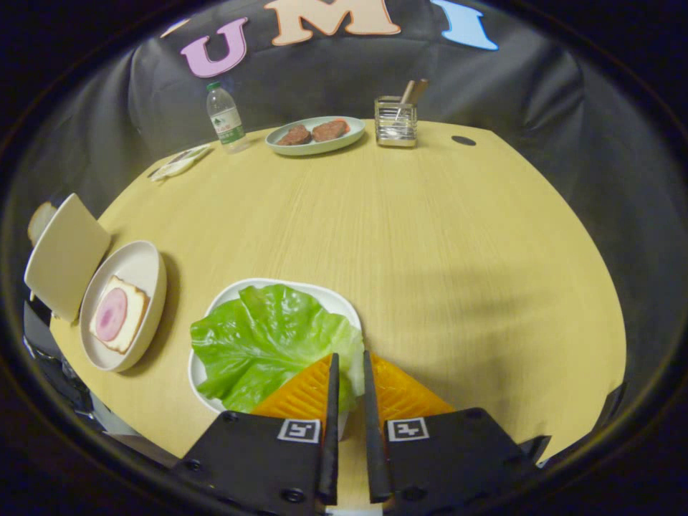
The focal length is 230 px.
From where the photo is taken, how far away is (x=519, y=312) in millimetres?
167

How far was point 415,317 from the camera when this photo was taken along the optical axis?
17.9cm

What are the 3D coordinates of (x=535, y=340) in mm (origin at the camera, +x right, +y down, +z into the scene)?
(171, 83, 145)

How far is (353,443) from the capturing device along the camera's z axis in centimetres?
11.5

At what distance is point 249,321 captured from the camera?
16.4 cm

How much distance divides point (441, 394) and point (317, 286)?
0.15 meters

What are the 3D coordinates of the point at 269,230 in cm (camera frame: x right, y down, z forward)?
(-8.9, -3.8, 27.0)

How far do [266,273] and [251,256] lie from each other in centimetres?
3.6

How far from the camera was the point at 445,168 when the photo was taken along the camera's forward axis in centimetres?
33.7

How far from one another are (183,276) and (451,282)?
0.977 feet

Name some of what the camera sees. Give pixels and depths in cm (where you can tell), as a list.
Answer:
- white tray [292, 286]: 19.8 cm
- plate [141, 265]
- pink slice [111, 314]
- bottle [226, 118]: 39.1 cm
- toaster [66, 254]
- utensil holder [396, 120]: 36.1 cm

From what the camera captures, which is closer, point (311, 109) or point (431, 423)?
point (431, 423)

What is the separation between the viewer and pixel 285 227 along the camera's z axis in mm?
269

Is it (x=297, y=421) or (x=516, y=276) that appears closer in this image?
(x=297, y=421)

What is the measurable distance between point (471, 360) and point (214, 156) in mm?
700

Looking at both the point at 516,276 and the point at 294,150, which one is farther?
the point at 294,150

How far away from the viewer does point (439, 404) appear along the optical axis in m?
0.08

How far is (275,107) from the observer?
1.980ft
